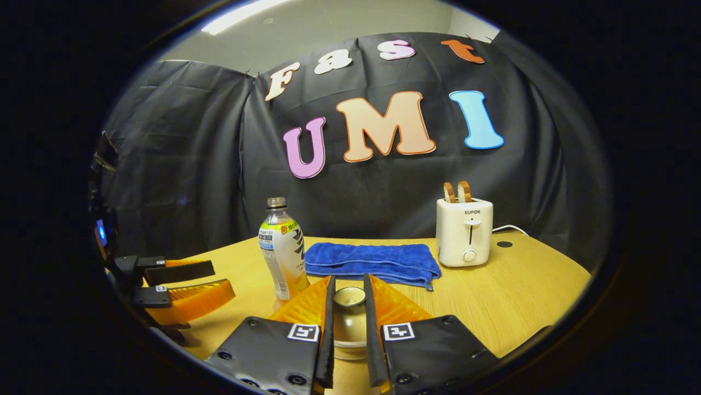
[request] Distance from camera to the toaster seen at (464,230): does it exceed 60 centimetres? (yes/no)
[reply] No.
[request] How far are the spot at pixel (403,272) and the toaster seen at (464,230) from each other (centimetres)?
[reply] 17.7
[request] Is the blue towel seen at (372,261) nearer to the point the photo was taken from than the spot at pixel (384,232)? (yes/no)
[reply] Yes.
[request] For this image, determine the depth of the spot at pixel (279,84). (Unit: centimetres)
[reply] 97.0
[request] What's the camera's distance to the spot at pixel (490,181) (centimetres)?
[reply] 50.5
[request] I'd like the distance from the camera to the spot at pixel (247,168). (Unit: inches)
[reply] 39.5
